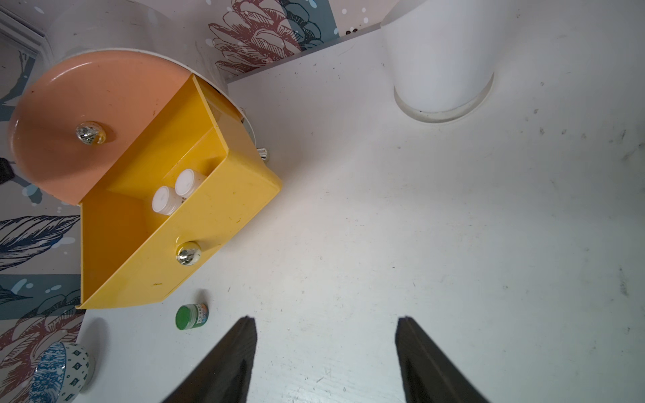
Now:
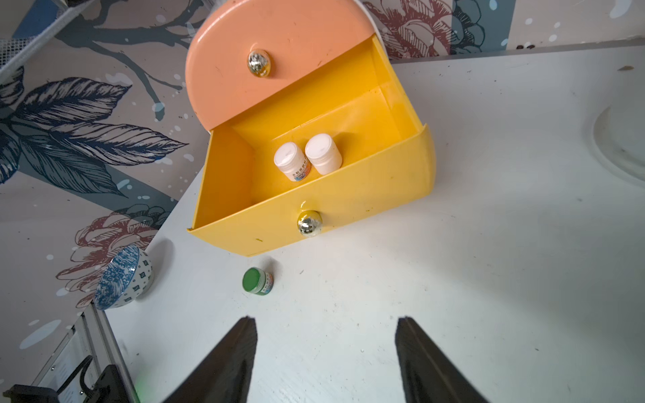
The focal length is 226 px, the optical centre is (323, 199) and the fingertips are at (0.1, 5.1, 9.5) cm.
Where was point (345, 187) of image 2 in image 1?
[199, 215]
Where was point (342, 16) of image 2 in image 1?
[150, 72]
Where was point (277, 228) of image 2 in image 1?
[166, 267]
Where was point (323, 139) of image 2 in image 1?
[187, 174]
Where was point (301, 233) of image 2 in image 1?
[184, 265]
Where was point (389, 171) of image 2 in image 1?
[227, 189]
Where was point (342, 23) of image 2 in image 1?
[155, 77]
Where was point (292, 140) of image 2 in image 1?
[165, 183]
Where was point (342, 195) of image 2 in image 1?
[202, 221]
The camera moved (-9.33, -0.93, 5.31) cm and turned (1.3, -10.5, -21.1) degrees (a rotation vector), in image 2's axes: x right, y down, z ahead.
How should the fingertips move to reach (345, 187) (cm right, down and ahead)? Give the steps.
Match in image 1: (199, 215)
Lens distortion: small
Corrected for the turn = (199, 215) rotated by (-1.3, 10.5, 21.1) degrees = (249, 184)
Parallax in x = 249 − 345 = -96 px
Pixels from centre = 249 − 323 = -74 px
Depth = (focal length × move right − pixels from centre × move ahead) / parallax = (226 × (-9.33) − (-74) × 5.31) / (-96) = (-2108.58 − (-392.94)) / (-96) = -1715.64 / (-96) = 17.9 cm
Right of the camera ≈ 1.8 cm
Down from the camera ≈ -0.8 cm
Offset = (right, down, depth) − fingertips = (1.8, -0.8, 17.9) − (0.1, 5.1, 9.5) = (1.7, -5.9, 8.4) cm
Between the fingers? no
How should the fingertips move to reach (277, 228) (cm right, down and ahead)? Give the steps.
Match in image 1: (166, 267)
Lens distortion: small
Corrected for the turn = (166, 267) rotated by (-1.3, 10.5, 21.1) degrees = (207, 217)
Parallax in x = 207 − 277 = -70 px
Pixels from centre = 207 − 323 = -116 px
Depth = (focal length × move right − pixels from centre × move ahead) / parallax = (226 × (-9.33) − (-116) × 5.31) / (-70) = (-2108.58 − (-615.96)) / (-70) = -1492.62 / (-70) = 21.3 cm
Right of the camera = (x − centre x) × depth / focal length = (277 − 323) × 21.3 / 226 = -4.3 cm
Down from the camera = (y − centre y) × depth / focal length = (228 − 199) × 21.3 / 226 = 2.7 cm
Offset = (right, down, depth) − fingertips = (-4.3, 2.7, 21.3) − (0.1, 5.1, 9.5) = (-4.4, -2.4, 11.8) cm
Between the fingers? no
